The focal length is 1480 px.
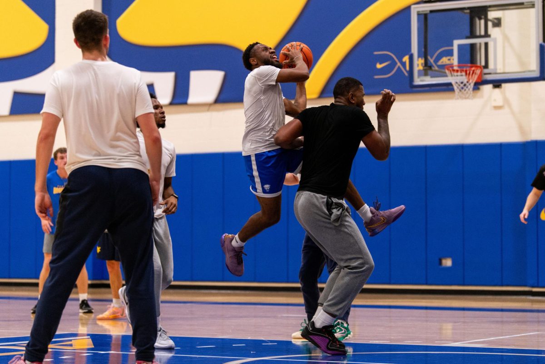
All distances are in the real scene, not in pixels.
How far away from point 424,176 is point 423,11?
2.92 metres

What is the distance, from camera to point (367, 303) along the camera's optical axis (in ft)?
63.9

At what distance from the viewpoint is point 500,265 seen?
853 inches

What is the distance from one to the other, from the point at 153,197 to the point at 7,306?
11.1 m

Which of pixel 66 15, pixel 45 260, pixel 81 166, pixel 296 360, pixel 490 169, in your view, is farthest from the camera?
pixel 66 15

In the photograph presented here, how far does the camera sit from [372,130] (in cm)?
992

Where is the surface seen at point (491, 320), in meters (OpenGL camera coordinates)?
(2.22, -1.40, -15.01)

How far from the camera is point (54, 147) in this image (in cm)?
2539

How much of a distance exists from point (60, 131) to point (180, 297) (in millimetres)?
5580

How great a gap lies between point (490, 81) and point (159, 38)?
7507 mm

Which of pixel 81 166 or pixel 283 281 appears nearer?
pixel 81 166

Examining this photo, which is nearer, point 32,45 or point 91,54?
point 91,54

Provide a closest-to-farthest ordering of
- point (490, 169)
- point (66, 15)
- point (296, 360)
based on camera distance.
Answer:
point (296, 360)
point (490, 169)
point (66, 15)

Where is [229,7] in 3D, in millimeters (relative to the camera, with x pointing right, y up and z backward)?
(-720, 2883, -24547)

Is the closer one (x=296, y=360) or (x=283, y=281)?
(x=296, y=360)

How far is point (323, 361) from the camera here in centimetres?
913

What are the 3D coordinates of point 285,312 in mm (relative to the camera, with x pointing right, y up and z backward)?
(146, -1474, -16703)

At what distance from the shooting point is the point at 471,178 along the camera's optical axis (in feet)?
71.8

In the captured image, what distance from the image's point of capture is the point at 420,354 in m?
9.87

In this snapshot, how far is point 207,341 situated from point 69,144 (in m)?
4.30

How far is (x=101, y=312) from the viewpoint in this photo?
16953 mm

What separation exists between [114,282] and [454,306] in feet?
15.1

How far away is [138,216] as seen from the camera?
7355 millimetres
